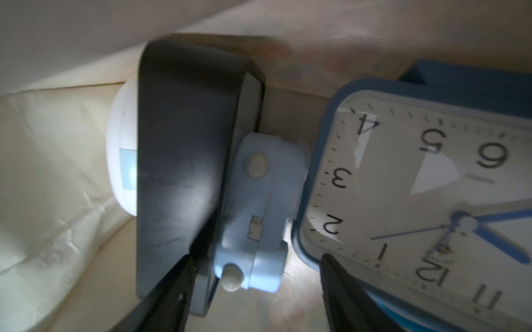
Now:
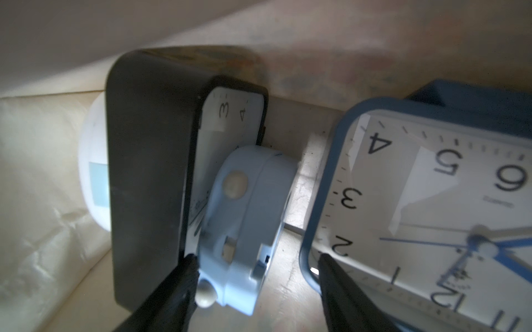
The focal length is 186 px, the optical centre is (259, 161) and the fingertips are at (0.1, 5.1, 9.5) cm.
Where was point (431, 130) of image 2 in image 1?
[416, 110]
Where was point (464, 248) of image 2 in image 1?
[448, 224]
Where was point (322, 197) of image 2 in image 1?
[313, 177]
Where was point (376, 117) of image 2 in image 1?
[364, 100]
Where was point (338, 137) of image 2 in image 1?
[327, 119]
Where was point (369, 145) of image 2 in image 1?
[358, 126]
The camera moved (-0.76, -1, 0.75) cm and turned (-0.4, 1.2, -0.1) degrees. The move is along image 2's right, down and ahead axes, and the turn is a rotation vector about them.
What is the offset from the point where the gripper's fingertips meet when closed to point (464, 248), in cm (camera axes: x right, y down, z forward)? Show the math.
In image 1: (448, 224)
Lens distortion: small
With the camera's turn undone = (448, 224) rotated by (0.4, -1.2, 0.1) degrees = (440, 222)
Disparity in y = 222 - 248 = -26 px
Pixels from centre = 222 - 161 = 61 px
Depth = (focal length × move down - pixels from centre × move ahead) / disparity = (186 × (-1) - 61 × 0.75) / (-26) = (-186 - 45.75) / (-26) = -231.75 / (-26) = 8.9 cm
Right of the camera ≈ 9.9 cm
Down from the camera ≈ 3.9 cm
Offset = (right, down, depth) - fingertips = (9.9, 3.9, 8.9) - (0.1, 5.1, 9.5) = (9.8, -1.2, -0.6) cm
Is that point where the fingertips would close? no
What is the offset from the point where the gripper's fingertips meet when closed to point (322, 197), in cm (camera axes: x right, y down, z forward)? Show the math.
In image 1: (313, 177)
Lens distortion: small
With the camera's turn undone = (313, 177) rotated by (0.4, -1.2, 0.1) degrees = (309, 176)
Disparity in y = 176 - 197 = -21 px
Pixels from centre = 176 - 161 = 15 px
Depth = (focal length × move down - pixels from centre × move ahead) / disparity = (186 × (-1) - 15 × 0.75) / (-21) = (-186 - 11.25) / (-21) = -197.25 / (-21) = 9.4 cm
Right of the camera = (x - centre x) × depth / focal length = (322 - 259) × 9.4 / 186 = 3.2 cm
Down from the camera = (y - centre y) × depth / focal length = (197 - 161) × 9.4 / 186 = 1.8 cm
Offset = (right, down, depth) - fingertips = (3.2, 1.8, 9.4) - (0.1, 5.1, 9.5) = (3.1, -3.3, -0.1) cm
Is that point where the fingertips would close? no
